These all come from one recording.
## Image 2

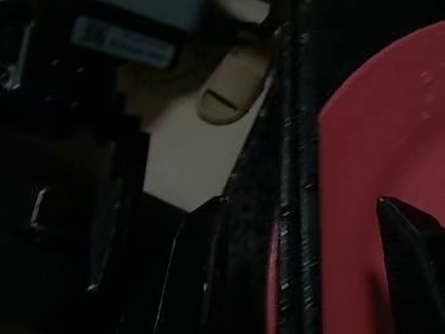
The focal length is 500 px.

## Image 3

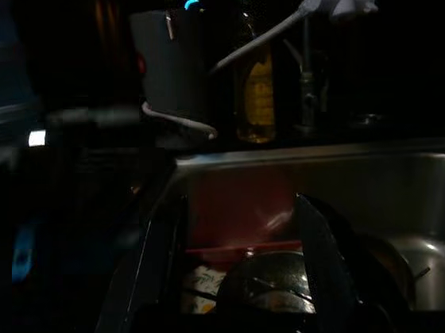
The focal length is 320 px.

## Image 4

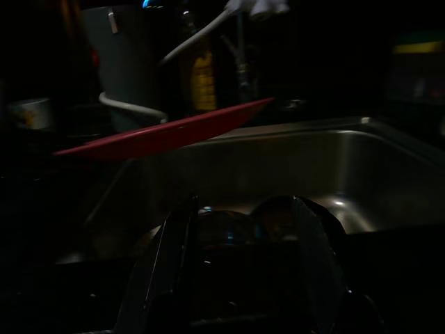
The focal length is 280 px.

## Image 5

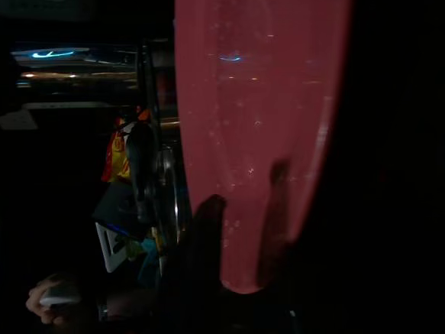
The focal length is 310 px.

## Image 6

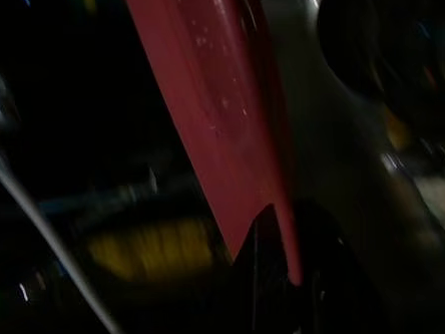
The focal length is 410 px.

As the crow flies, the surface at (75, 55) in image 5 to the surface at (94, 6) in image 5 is 5.9 cm.
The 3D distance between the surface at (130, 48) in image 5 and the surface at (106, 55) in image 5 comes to 2.9 cm.
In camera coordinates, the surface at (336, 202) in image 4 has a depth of 59.4 cm.
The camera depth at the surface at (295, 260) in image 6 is 7.8 cm.
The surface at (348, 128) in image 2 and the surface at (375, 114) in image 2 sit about 1.3 cm from each other.
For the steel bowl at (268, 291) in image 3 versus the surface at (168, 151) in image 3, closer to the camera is the steel bowl at (268, 291) in image 3.
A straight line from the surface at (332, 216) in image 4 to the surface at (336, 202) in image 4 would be 54.0 cm long.
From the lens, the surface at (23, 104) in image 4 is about 57.9 cm away.
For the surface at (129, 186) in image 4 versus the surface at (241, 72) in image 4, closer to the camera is the surface at (129, 186) in image 4.
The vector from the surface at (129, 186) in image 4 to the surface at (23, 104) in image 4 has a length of 30.3 cm.
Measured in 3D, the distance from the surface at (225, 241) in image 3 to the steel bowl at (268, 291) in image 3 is 19.7 cm.
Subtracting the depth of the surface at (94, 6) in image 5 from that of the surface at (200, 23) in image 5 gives -16.0 cm.
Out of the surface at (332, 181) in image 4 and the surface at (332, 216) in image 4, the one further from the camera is the surface at (332, 181) in image 4.
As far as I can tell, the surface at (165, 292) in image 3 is 6.9 cm from the camera.
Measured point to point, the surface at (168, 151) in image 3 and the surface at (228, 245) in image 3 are 19.9 cm apart.
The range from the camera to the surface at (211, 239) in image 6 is 47.6 cm.
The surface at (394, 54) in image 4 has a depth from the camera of 59.7 cm.
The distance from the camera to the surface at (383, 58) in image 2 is 16.0 cm.
